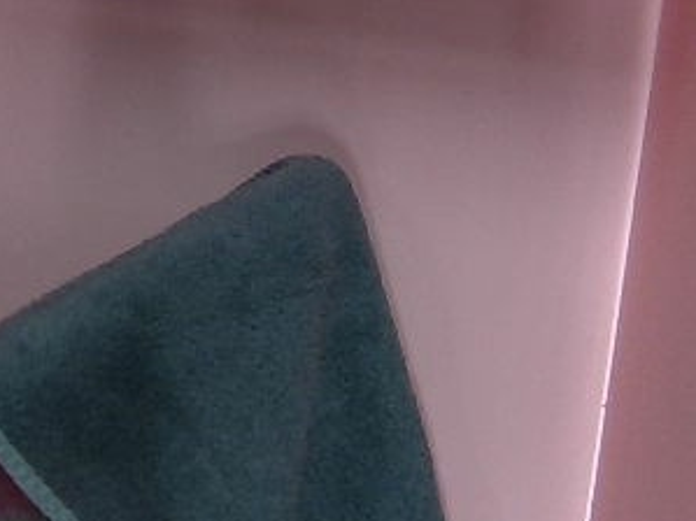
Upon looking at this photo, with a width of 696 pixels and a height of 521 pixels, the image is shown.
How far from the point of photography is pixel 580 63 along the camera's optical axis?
326mm

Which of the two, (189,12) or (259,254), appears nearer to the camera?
(259,254)

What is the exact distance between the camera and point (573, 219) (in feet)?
1.08

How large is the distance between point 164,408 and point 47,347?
0.04m

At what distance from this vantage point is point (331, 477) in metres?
0.32

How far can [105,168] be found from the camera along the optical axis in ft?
1.05

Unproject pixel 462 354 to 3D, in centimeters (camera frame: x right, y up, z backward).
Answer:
(3.4, -2.8, -33.0)

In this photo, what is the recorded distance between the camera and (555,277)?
1.084 feet

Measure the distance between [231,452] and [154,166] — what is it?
0.09 meters

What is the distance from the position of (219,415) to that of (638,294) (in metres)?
0.13

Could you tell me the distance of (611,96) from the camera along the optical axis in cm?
32.7

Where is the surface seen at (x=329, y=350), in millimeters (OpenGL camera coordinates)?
(-6, -26, -317)

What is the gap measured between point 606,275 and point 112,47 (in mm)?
164

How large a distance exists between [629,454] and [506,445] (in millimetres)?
35

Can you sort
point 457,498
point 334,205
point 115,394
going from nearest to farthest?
1. point 115,394
2. point 334,205
3. point 457,498

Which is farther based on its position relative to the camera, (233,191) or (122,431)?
(233,191)

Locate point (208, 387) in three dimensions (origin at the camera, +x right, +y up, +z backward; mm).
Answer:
(-38, -34, -293)

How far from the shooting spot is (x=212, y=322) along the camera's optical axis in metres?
0.29

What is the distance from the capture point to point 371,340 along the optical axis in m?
0.32

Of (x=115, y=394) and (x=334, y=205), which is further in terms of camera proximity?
(x=334, y=205)

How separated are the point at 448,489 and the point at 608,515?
0.05 meters

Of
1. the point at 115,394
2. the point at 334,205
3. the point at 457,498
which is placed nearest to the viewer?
the point at 115,394

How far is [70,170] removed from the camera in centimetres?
32.1
